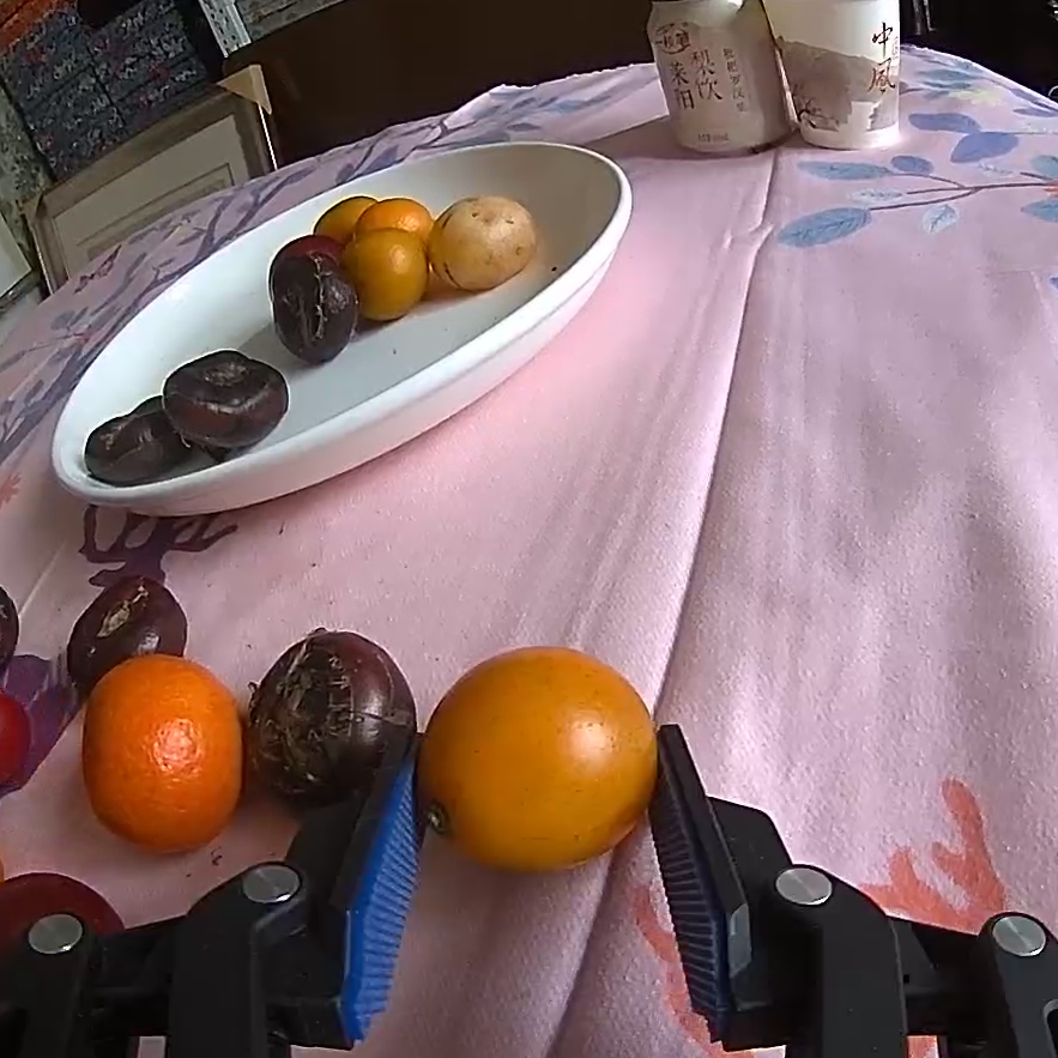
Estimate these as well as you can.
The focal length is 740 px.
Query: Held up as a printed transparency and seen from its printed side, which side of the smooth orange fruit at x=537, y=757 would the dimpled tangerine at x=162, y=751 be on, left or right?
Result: left
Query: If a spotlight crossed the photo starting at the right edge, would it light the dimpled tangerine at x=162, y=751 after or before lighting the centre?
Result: after
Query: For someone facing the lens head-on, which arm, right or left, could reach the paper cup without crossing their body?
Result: left
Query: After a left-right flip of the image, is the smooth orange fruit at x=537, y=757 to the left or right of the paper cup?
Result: right
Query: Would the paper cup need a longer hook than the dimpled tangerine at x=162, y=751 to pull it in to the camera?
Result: yes
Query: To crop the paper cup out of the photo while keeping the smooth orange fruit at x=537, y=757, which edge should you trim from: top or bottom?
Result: top
